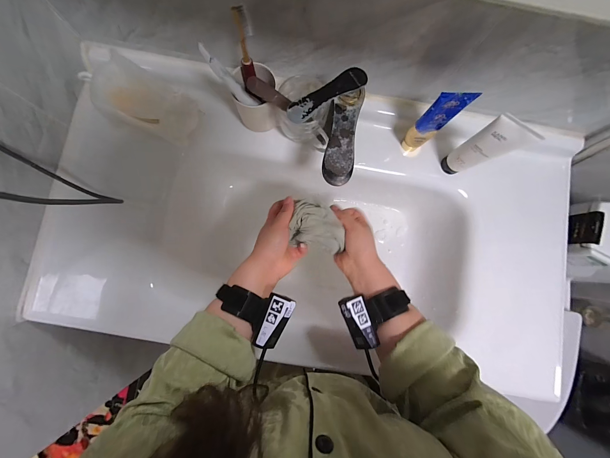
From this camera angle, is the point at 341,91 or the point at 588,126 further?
the point at 588,126

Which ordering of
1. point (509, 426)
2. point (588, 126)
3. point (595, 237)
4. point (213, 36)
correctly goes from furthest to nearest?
point (595, 237) > point (588, 126) > point (213, 36) > point (509, 426)

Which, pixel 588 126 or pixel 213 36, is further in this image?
pixel 588 126

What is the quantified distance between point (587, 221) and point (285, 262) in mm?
642

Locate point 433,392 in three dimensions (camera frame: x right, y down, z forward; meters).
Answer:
(0.150, 0.191, 0.311)

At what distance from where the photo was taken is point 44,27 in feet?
1.30

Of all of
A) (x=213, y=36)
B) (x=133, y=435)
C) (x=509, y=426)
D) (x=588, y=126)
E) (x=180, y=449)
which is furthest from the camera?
(x=588, y=126)

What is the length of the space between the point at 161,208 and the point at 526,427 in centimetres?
58.5

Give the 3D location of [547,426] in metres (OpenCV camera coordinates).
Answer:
(0.759, 0.621, 0.836)

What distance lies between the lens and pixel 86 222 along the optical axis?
1.520 ft

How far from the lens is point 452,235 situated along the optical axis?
1.761 feet

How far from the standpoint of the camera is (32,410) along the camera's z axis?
0.48 meters

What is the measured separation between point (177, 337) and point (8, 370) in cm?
34.2

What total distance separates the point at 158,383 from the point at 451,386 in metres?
0.33

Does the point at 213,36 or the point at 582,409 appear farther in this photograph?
the point at 582,409

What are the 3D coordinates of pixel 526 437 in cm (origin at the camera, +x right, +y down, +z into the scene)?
(23.0, 21.7, 27.7)

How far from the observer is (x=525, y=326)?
1.602ft

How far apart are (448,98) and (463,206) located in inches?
9.40

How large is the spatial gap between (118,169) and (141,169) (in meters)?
0.04

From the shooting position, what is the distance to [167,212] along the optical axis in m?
0.48

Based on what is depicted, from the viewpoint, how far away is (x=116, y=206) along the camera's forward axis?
0.47 metres

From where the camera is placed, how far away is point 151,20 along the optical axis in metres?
0.40

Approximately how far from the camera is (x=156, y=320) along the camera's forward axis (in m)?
0.45
